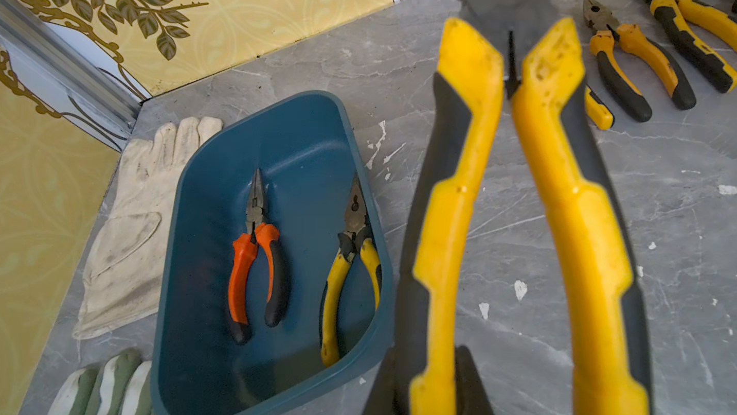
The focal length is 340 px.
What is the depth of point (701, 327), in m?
0.212
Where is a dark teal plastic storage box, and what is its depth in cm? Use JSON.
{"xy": [222, 385], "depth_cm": 25.1}
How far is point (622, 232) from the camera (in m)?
0.062
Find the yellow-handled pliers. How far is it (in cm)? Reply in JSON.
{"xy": [356, 241], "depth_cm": 28.5}
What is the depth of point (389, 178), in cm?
33.5
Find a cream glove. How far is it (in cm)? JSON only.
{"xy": [123, 269], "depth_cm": 35.3}
